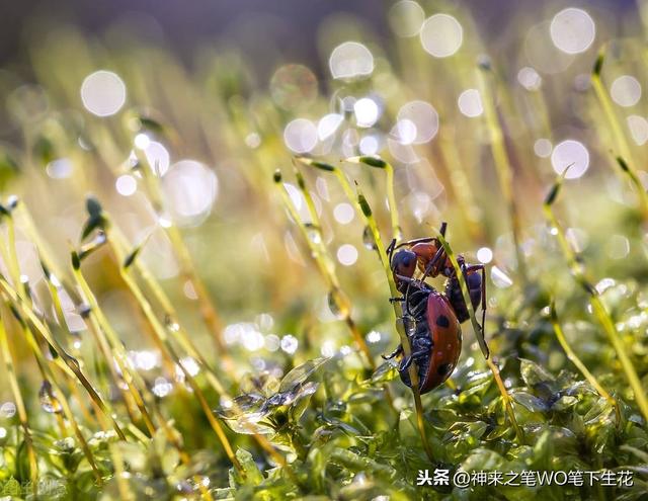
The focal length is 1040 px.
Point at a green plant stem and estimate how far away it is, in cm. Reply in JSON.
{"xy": [392, 285], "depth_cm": 6.8}
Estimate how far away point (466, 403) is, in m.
0.074
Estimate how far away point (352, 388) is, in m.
0.078
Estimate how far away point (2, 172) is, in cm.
8.9
